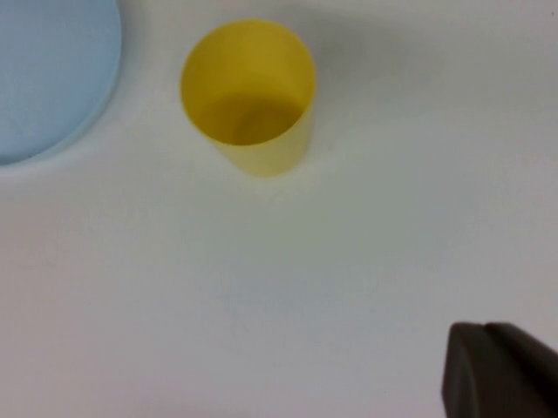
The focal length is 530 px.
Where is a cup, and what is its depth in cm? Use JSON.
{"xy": [248, 91], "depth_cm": 36.8}
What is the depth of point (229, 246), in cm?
37.1
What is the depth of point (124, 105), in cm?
40.1
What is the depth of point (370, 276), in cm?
35.6
